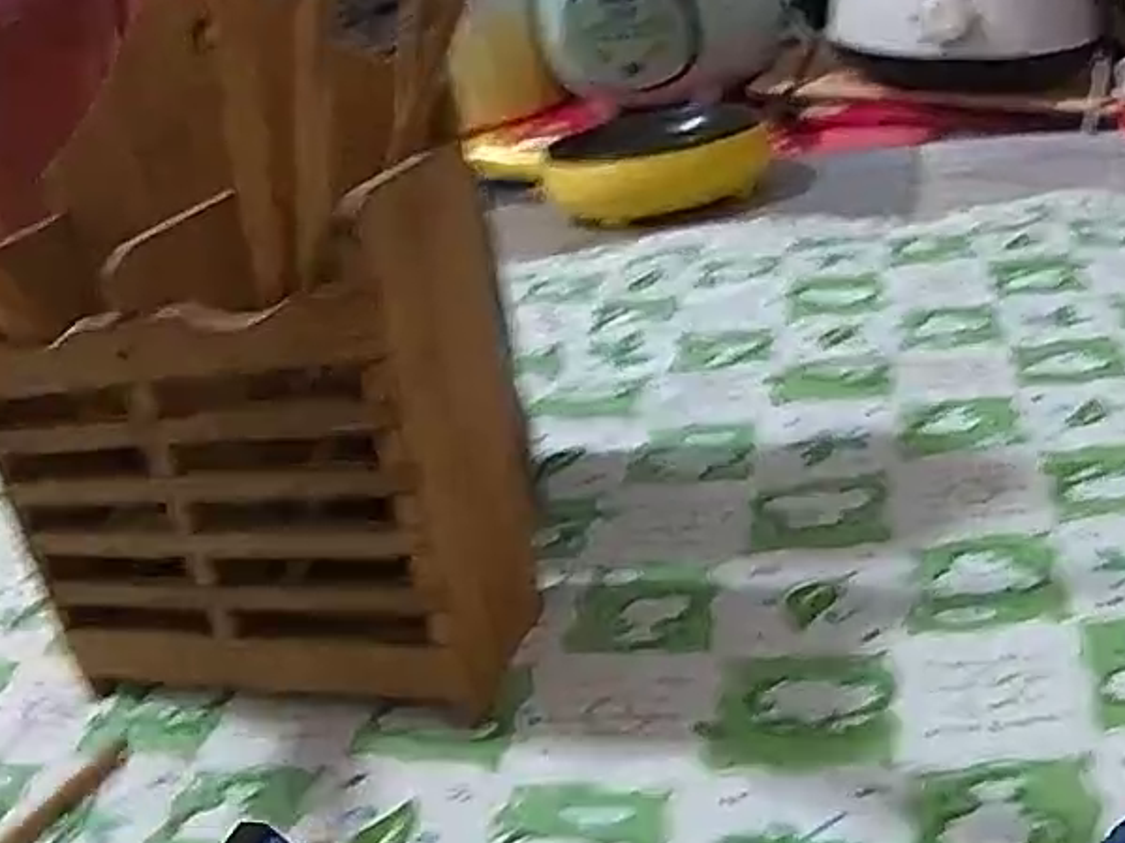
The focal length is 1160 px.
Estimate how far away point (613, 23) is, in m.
0.90
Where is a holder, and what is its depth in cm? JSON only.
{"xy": [269, 490], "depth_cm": 27.2}
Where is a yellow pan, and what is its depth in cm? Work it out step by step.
Pixel: (663, 153)
Edges: (537, 183), (773, 148)
Apparent span = √((773 − 537)² + (183 − 148)²) = 239 px
Real span ≈ 15.3 cm
Depth = focal length × real span ÷ apparent span = 1160 × 15.3 ÷ 239 = 74.3 cm
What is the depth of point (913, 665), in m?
0.29
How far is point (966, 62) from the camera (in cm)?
84.5
